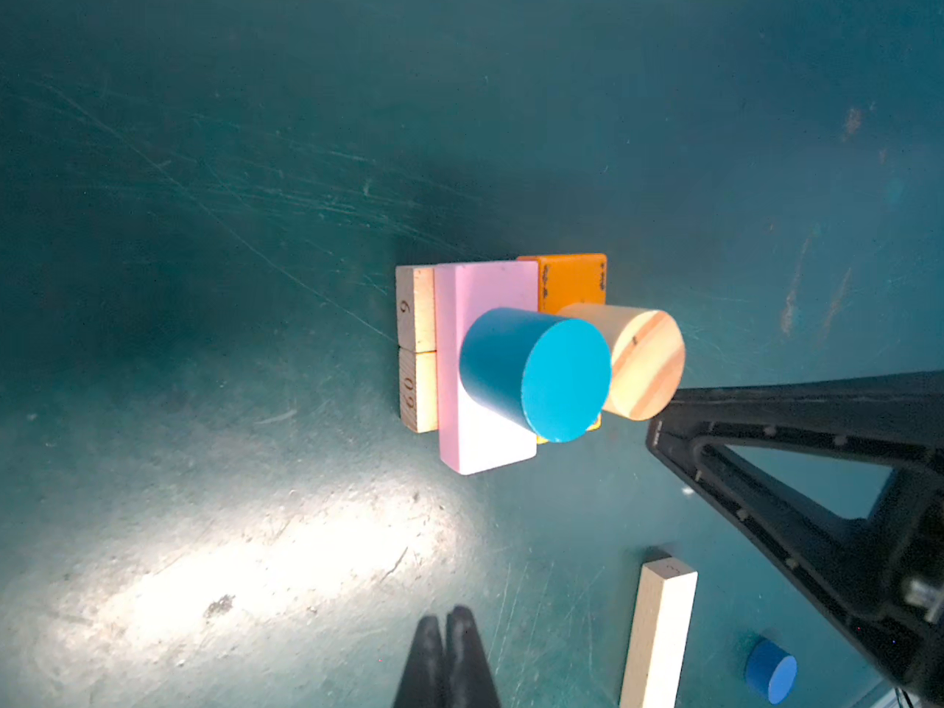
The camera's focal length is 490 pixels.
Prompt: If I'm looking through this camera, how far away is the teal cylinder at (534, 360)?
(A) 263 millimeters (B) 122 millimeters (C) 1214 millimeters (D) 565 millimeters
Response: (B) 122 millimeters

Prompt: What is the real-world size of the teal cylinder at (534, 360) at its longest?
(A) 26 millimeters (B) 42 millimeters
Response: (B) 42 millimeters

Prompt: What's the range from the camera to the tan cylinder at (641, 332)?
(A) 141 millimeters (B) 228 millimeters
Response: (A) 141 millimeters

